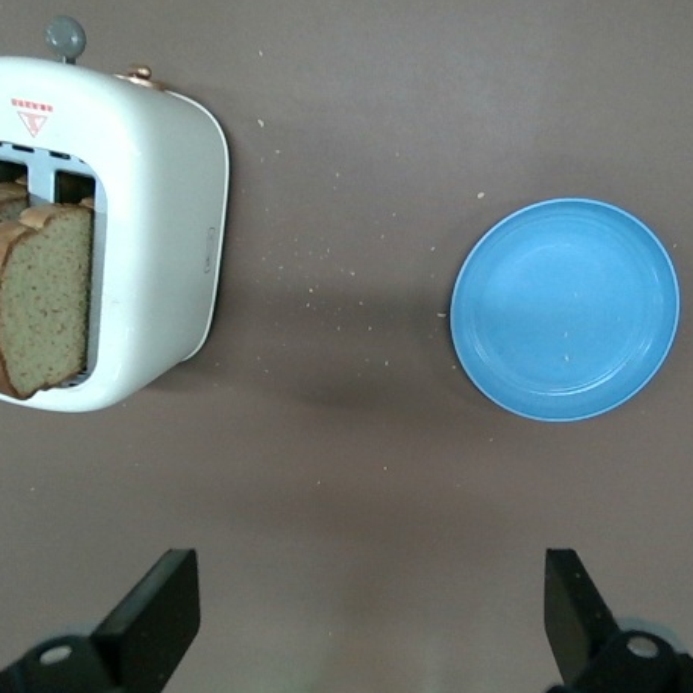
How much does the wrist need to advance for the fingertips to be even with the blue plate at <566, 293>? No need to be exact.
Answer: I'd say 367 millimetres.
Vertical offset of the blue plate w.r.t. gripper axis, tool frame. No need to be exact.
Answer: Looks like 71 millimetres up.
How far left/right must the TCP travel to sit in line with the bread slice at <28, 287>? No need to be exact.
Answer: Maybe 200 millimetres left.
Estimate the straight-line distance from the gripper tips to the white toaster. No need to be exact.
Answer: My estimate: 307 millimetres.
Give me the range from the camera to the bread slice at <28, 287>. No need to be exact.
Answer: The depth is 320 millimetres.
